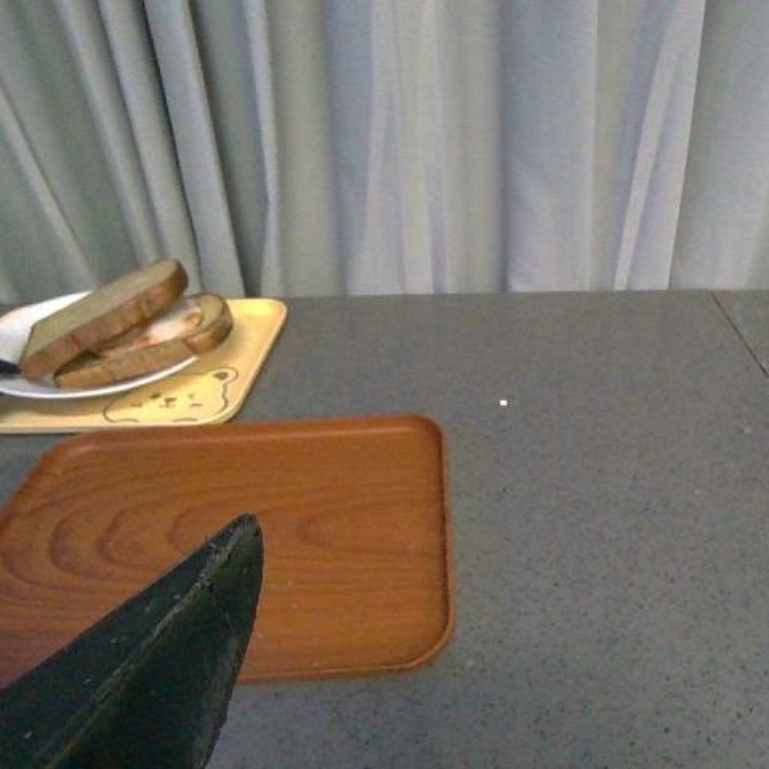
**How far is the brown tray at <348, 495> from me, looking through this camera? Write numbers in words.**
four hundred fifty millimetres

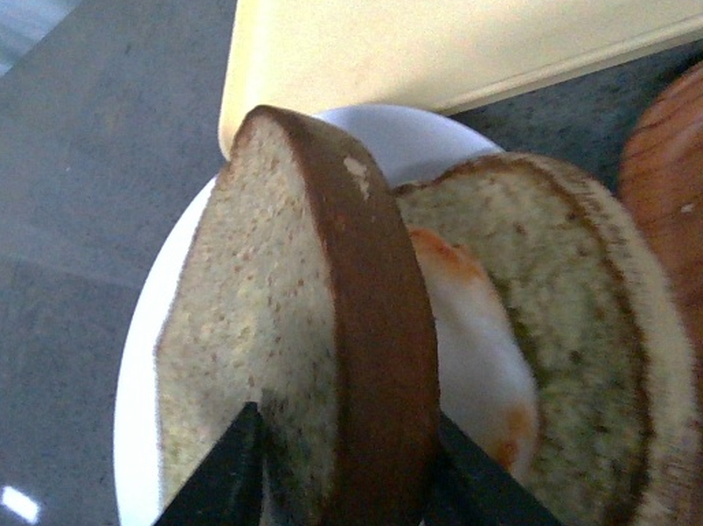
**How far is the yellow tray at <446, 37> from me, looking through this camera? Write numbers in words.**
two hundred five millimetres

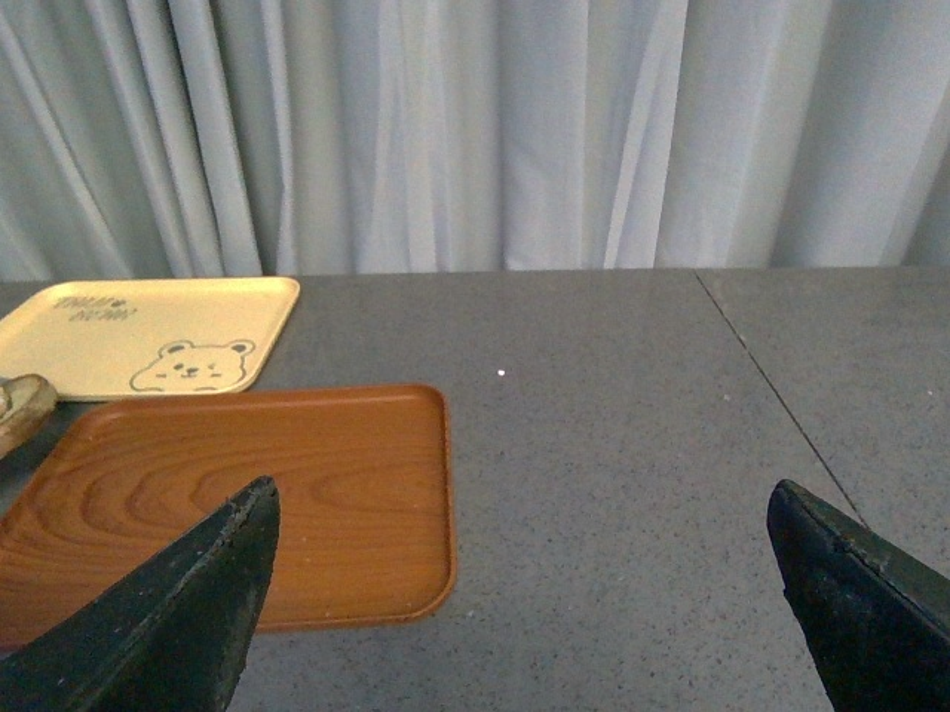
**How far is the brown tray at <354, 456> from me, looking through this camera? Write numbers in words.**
four hundred fifty-five millimetres

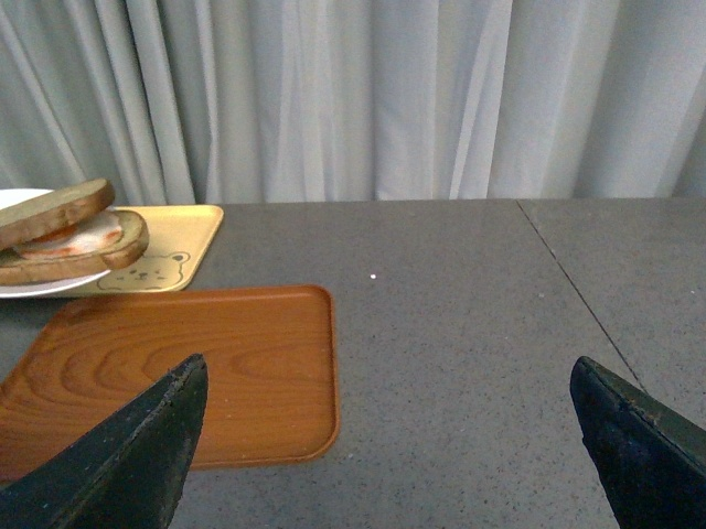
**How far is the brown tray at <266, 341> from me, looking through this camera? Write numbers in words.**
four hundred forty-nine millimetres

